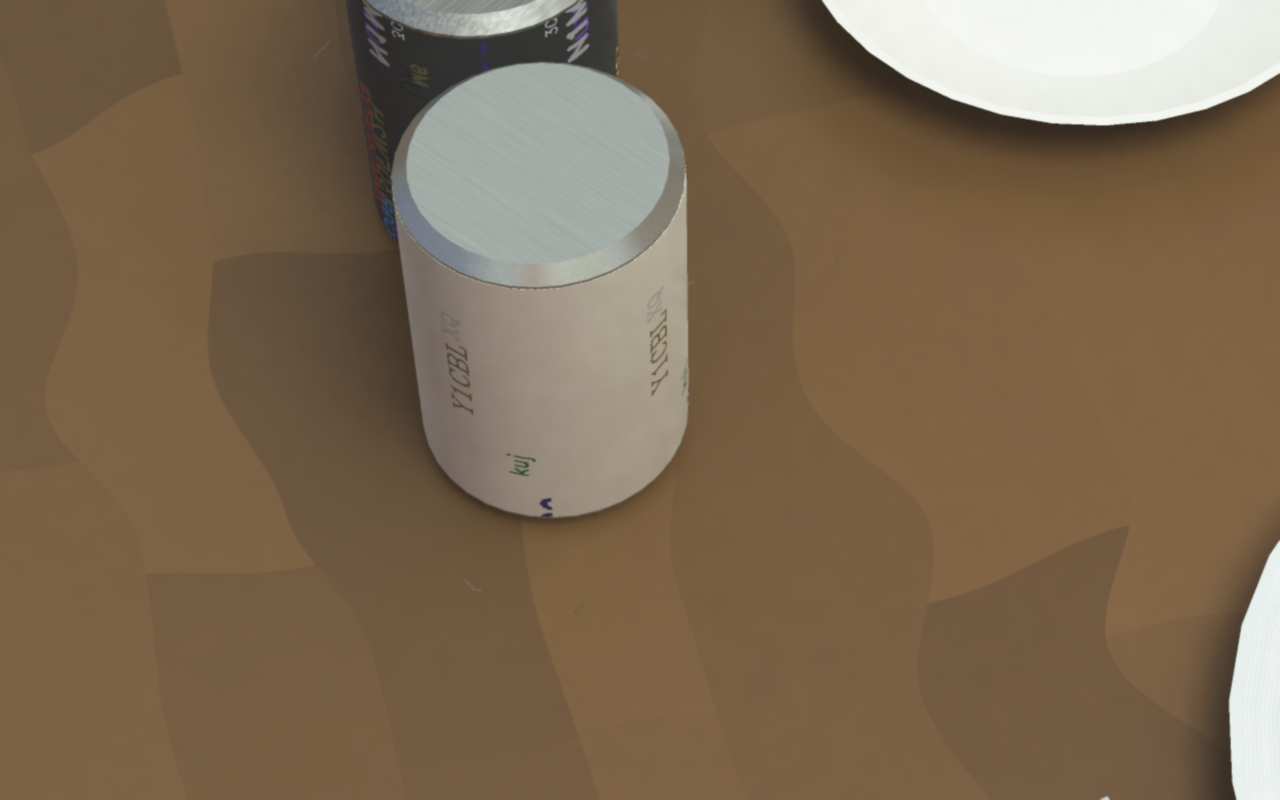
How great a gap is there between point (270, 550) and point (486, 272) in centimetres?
12.6

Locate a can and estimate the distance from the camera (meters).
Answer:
(546, 286), 0.729 meters

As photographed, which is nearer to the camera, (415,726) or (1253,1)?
(415,726)

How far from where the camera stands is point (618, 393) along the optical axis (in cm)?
77.3

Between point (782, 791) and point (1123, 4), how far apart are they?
29.2 centimetres

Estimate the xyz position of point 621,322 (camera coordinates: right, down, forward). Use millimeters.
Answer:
(-5, -19, 750)

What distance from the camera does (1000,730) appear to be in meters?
0.775

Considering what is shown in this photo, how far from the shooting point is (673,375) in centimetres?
79.3

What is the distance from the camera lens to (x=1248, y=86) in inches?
34.26

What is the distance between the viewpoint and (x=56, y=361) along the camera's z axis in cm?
85.1

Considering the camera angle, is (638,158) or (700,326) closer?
(638,158)

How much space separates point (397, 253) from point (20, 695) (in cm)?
17.4

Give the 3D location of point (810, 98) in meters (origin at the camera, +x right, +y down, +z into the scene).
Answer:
(0.052, -0.091, 0.904)

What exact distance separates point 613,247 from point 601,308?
0.059 feet

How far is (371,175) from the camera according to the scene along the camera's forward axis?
86.4 cm

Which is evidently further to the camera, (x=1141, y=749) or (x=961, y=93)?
(x=961, y=93)

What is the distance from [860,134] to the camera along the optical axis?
895mm

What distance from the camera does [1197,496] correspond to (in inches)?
32.14
